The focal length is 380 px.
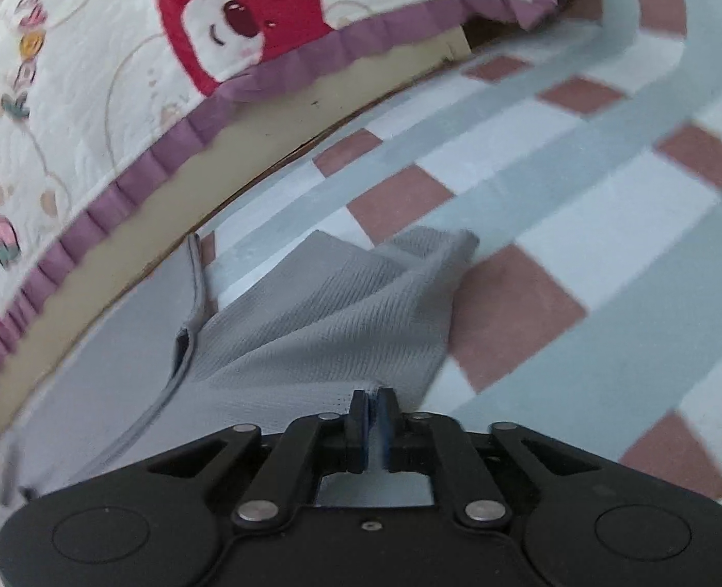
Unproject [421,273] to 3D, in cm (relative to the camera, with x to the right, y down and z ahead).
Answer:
(3.2, -1.0, 20.0)

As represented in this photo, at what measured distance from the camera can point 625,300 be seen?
0.641ft

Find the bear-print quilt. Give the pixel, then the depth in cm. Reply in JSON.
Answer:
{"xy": [118, 58], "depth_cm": 31.5}

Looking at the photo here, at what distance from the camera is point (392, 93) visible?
18.69 inches

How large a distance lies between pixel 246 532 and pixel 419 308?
158 mm

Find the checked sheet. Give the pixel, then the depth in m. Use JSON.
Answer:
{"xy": [608, 223], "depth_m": 0.230}

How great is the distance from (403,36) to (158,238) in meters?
0.42

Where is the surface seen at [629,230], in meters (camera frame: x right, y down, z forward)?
(0.185, -0.046, 0.218)

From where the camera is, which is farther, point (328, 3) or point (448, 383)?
point (328, 3)

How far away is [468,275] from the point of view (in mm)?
256

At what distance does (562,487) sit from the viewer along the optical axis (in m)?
0.06

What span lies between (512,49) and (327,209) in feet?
1.21

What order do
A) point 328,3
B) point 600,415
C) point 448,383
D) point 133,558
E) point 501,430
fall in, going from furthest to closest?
point 328,3 → point 448,383 → point 600,415 → point 501,430 → point 133,558

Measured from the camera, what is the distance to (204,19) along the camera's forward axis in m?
0.33

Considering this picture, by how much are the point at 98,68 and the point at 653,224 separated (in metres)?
0.56

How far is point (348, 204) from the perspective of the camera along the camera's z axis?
36.8cm

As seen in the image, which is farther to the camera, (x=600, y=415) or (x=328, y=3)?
(x=328, y=3)

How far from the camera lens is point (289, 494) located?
5.9 centimetres

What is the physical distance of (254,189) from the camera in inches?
18.82
